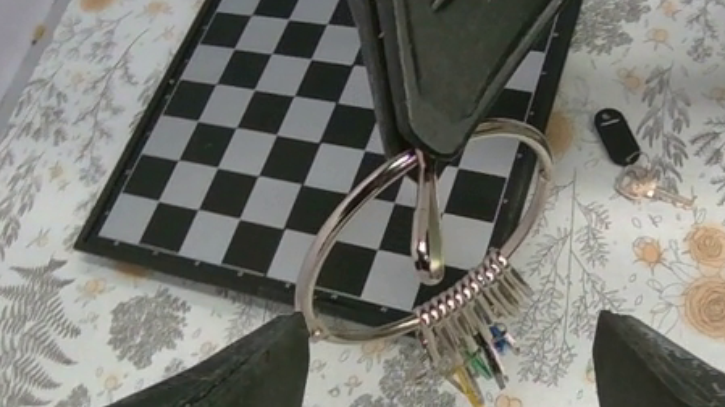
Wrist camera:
Project the fingertip-to-chessboard seen at (254, 146) vector onto the approach axis: how long is it? -> 308 millimetres
Estimate the left/right move needed to align the gripper with the chessboard seen at (254, 146). -> left by 149 millimetres
